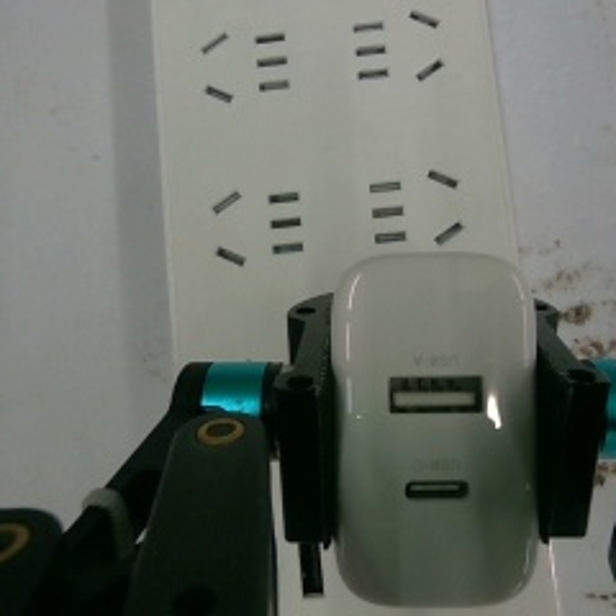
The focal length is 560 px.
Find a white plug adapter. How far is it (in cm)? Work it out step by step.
Location: (432, 311)
Edge pixels: (338, 431), (533, 428)
Size in pixels = sqrt((533 - 338)^2 + (431 - 428)^2) = 195 px
Physical size: about 2.9 cm
Distance from the camera = focal length * physical size / size in pixels = 560 * 2.9 / 195 = 8.3 cm
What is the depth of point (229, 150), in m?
0.14
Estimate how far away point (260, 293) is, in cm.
13.5
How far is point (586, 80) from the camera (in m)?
0.17
